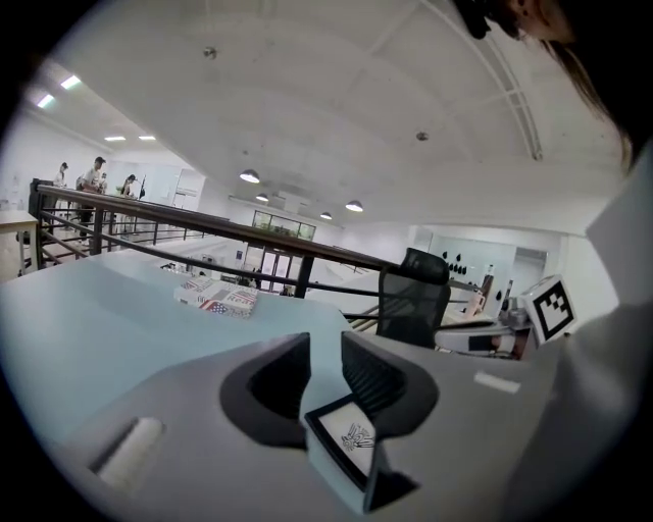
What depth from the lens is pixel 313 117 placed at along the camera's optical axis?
2.511m

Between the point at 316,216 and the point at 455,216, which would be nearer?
the point at 455,216

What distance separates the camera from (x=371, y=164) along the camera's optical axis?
3.621 meters

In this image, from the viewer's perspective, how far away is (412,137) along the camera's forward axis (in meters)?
2.358

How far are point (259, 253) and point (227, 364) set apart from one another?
283.01 inches

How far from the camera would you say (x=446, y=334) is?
161mm

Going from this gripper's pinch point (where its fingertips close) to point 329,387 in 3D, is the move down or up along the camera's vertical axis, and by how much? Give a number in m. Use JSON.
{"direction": "down", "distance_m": 0.214}

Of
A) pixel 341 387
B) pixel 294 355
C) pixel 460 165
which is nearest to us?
pixel 294 355

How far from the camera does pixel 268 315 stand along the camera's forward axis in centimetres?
47.3

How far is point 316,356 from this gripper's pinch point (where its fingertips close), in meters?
0.312

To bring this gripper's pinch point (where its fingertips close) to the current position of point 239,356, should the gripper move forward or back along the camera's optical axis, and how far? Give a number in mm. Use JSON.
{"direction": "back", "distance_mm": 42}

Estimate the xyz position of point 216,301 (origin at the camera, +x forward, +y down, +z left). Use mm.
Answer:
(382, 126, 325)

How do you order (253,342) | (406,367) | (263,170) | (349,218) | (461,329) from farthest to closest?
(349,218) → (263,170) → (253,342) → (461,329) → (406,367)

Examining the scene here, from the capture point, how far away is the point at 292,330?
432mm

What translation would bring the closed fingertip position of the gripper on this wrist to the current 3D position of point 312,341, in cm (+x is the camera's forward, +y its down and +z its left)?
(30.0, 18.6, 5.3)

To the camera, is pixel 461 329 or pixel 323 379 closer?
pixel 461 329

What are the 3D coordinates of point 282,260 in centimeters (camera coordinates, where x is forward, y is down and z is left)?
(702.6, 10.4, 217.0)

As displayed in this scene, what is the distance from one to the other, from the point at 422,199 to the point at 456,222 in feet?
3.659

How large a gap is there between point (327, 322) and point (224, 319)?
1.111 ft

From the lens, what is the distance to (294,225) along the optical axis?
6366 mm

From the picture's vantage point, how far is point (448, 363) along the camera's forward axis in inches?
2.04

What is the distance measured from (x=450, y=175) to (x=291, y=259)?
6561 mm

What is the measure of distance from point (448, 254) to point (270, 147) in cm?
626.1

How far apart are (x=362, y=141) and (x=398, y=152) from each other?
852 mm

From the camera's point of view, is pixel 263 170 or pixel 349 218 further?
pixel 349 218

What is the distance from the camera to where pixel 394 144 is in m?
2.722

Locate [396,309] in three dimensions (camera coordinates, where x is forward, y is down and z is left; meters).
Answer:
(0.795, 0.287, -0.379)
